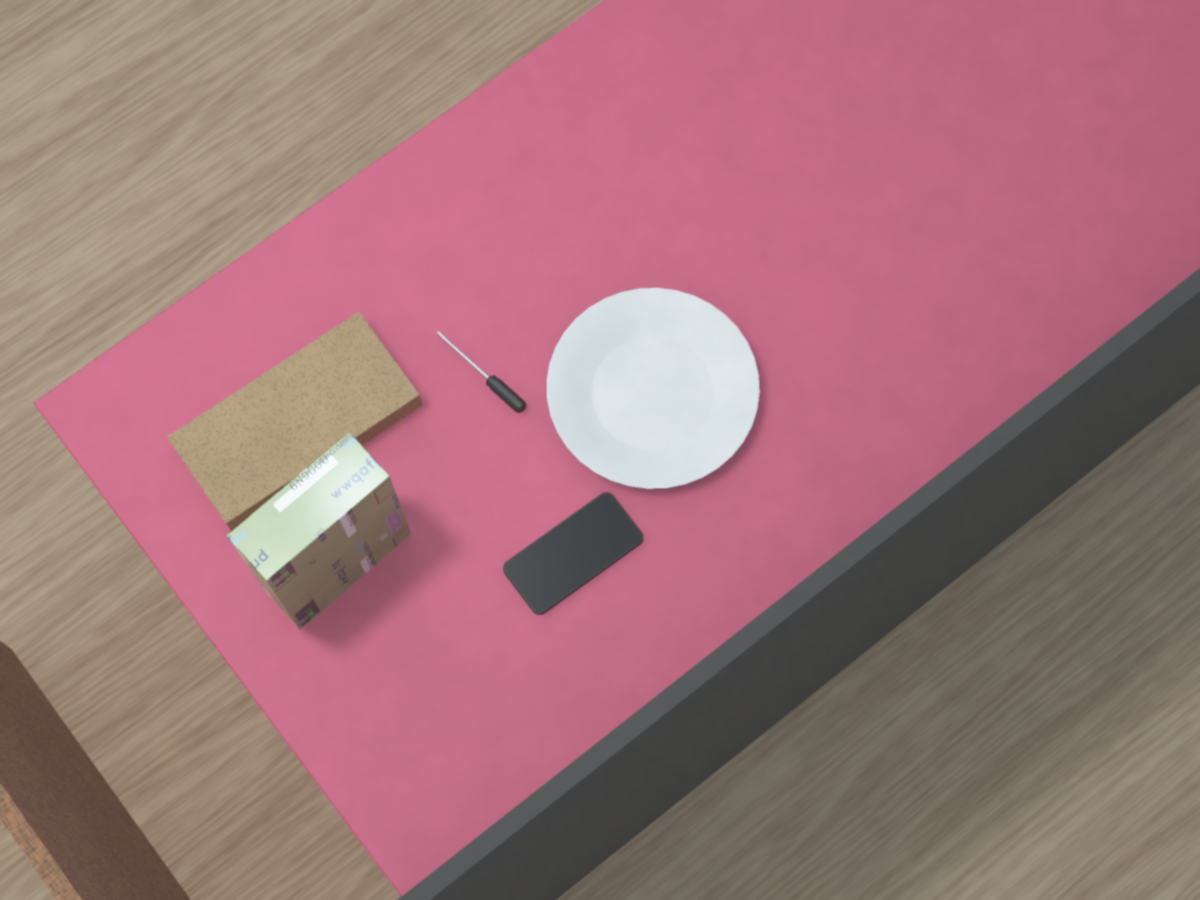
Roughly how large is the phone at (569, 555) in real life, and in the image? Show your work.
Real size ≈ 15.0 cm
Edge pixels: (518, 592), (627, 514)
Size in the image = √((627 - 518)² + (592 - 514)²) = 134 px
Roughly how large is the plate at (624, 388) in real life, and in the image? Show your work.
Real size ≈ 23.8 cm
Edge pixels: (547, 388), (758, 388)
Size in the image = 758 - 547 = 211 px
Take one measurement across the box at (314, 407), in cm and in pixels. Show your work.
Real size ≈ 25.7 cm
Edge pixels: (199, 483), (392, 357)
Size in the image = √((392 - 199)² + (483 - 357)²) = 230 px
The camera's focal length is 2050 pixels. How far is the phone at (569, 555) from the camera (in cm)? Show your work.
Distance = focal length × real size / size in the image = 2050 × 15.0 / 134 = 229.5 cm
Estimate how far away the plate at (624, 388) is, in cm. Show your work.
Distance = focal length × real size / size in the image = 2050 × 23.8 / 211 = 231.2 cm
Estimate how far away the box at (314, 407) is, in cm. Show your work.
Distance = focal length × real size / size in the image = 2050 × 25.7 / 230 = 229.1 cm
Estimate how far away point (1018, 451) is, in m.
2.269
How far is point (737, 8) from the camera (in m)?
2.489
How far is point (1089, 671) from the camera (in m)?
2.903
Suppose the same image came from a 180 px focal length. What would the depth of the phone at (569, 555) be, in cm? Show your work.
Distance = focal length × real size / size in the image = 180 × 15.0 / 134 = 20.1 cm
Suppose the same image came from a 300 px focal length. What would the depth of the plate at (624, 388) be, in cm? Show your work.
Distance = focal length × real size / size in the image = 300 × 23.8 / 211 = 33.8 cm
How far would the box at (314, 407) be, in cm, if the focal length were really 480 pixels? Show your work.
Distance = focal length × real size / size in the image = 480 × 25.7 / 230 = 53.6 cm
